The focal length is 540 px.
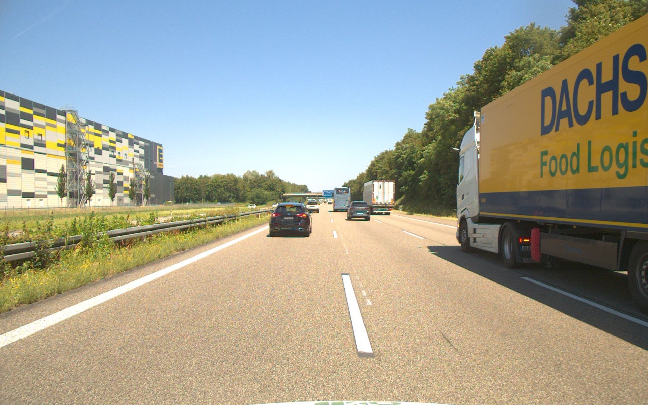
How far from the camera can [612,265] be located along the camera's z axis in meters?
8.53

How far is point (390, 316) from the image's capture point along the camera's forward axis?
725 centimetres

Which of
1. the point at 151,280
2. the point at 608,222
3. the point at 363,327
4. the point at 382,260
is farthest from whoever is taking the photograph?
the point at 382,260

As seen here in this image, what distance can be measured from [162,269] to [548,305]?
26.5ft

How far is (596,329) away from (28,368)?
618 centimetres

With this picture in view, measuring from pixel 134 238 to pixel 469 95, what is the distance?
49.2m

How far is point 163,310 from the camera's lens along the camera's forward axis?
7.60 metres

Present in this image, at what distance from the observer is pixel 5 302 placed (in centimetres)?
766

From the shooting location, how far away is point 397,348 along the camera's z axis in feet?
18.7

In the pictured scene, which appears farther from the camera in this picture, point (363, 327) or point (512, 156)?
point (512, 156)

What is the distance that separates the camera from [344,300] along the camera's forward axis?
8.43 m

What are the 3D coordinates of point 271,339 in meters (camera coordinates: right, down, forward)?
(-0.65, 1.50, 6.13)

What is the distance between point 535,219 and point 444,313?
4.88 metres

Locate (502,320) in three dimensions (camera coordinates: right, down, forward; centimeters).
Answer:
(226, 151, 711)

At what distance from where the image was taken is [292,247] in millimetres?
18587

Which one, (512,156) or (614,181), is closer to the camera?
(614,181)

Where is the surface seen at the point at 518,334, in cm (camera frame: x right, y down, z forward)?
(219, 150, 633)

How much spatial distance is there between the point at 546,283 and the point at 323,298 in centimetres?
452

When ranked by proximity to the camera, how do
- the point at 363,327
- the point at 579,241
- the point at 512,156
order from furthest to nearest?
the point at 512,156, the point at 579,241, the point at 363,327

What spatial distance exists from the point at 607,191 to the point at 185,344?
6726mm

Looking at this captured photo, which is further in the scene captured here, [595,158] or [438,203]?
[438,203]

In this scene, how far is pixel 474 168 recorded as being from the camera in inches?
625

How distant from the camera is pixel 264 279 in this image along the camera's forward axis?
419 inches
